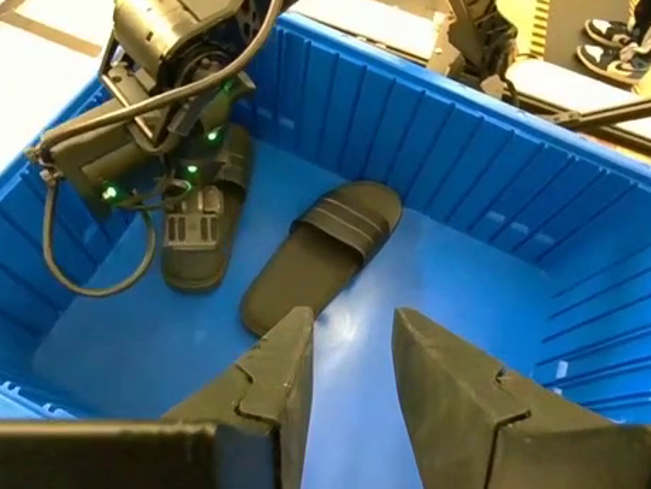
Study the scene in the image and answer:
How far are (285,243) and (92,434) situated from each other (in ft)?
1.648

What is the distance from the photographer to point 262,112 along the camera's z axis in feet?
1.925

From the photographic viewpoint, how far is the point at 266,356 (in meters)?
0.077

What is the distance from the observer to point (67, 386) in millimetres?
463

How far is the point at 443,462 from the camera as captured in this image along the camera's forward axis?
0.078 metres

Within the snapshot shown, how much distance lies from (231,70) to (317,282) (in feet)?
0.904

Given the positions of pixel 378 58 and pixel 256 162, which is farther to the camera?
pixel 256 162

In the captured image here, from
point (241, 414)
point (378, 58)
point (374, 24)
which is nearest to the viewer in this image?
point (241, 414)

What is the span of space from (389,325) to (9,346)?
392mm

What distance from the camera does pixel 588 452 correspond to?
1.66 inches

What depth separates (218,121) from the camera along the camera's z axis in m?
0.320

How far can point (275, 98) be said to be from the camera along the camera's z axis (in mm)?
555

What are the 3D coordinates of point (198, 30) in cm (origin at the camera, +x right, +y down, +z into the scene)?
(-7.9, -13.4, 28.7)

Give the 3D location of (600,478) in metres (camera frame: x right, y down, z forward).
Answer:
(0.025, 0.021, 0.040)

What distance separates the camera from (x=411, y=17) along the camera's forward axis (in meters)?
0.788

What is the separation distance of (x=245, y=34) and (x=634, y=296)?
0.409 metres

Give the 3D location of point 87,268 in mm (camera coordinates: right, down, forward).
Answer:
(-264, 27, 502)

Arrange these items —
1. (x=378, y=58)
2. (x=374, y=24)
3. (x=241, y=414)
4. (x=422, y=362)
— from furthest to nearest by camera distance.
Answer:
(x=374, y=24) > (x=378, y=58) > (x=422, y=362) > (x=241, y=414)

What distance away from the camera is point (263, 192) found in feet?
1.957

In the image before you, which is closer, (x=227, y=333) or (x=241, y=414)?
(x=241, y=414)

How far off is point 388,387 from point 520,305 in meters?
0.204

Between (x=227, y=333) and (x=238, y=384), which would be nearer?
(x=238, y=384)

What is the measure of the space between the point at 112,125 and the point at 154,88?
3.7 cm
